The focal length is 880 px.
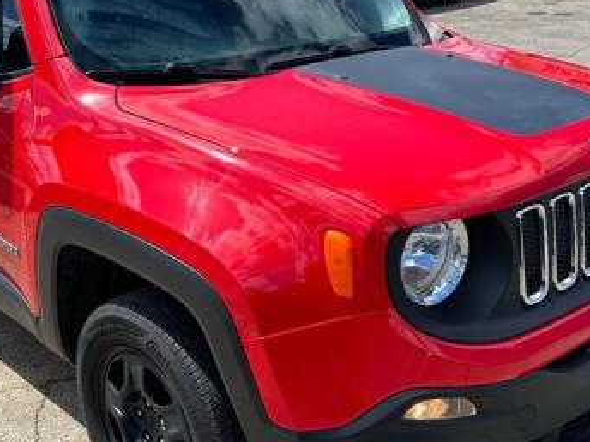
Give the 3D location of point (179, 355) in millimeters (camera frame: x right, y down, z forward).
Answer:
(-311, 361, 2331)

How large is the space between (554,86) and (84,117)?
1.45 m

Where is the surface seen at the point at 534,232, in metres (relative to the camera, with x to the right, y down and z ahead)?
(0.59, 0.03, 2.18)

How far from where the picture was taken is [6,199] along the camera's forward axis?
297cm

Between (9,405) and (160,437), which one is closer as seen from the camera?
(160,437)

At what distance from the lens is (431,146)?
7.31ft

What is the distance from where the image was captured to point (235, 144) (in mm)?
2233

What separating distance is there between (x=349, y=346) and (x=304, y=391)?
166mm

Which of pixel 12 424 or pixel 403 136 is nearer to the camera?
pixel 403 136

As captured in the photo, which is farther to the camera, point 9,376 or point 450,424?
point 9,376

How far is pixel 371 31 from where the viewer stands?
3330 mm

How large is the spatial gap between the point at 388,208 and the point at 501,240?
1.09 ft

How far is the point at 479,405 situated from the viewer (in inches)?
80.1

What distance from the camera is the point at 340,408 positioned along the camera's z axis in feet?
6.75

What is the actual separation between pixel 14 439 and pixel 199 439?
50.3 inches

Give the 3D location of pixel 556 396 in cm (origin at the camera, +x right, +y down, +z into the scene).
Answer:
(63, 42, 214)

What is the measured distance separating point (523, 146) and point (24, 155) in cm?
155

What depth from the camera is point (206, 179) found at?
2211 mm

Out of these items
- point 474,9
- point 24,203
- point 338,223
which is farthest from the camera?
point 474,9

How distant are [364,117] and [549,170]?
19.9 inches

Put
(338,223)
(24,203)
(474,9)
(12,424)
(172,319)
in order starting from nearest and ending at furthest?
(338,223)
(172,319)
(24,203)
(12,424)
(474,9)

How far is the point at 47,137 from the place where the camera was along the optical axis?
270 cm

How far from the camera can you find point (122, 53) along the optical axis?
2787mm
